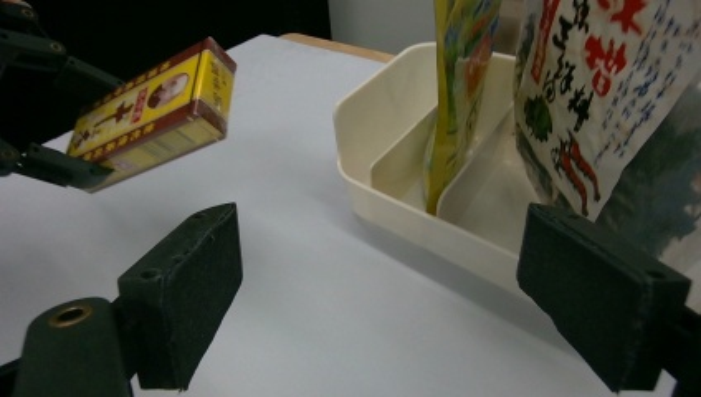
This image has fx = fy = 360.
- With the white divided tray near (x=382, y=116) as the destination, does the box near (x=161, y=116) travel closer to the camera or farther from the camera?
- farther
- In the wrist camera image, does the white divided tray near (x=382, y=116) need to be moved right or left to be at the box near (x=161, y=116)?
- left
